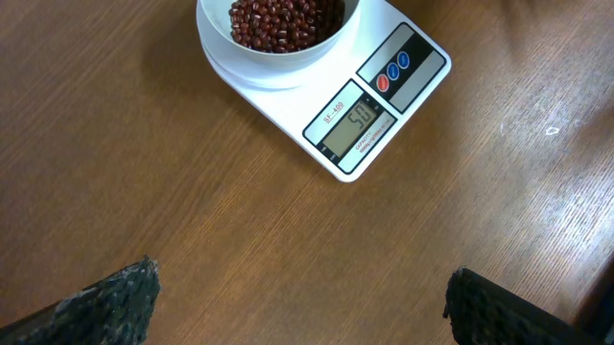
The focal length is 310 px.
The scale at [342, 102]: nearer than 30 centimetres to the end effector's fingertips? Yes.
